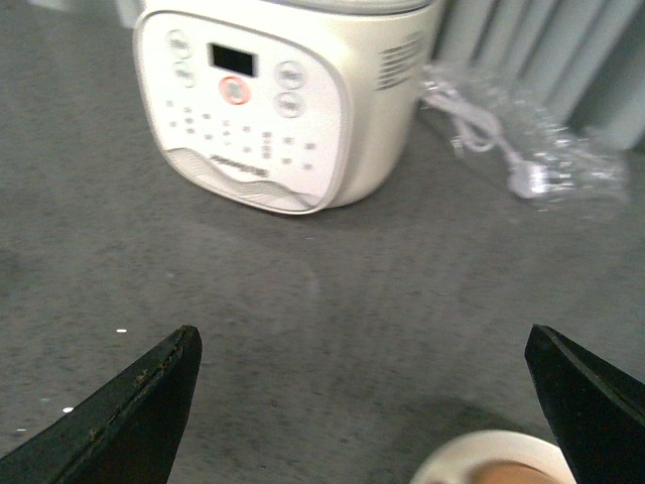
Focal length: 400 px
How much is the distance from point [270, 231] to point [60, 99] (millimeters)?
~299 millimeters
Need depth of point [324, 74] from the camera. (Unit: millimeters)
~225 millimeters
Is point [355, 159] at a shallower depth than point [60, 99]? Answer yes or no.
Yes
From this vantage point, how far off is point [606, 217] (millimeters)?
~386 millimeters
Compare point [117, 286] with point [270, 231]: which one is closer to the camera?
Point [117, 286]
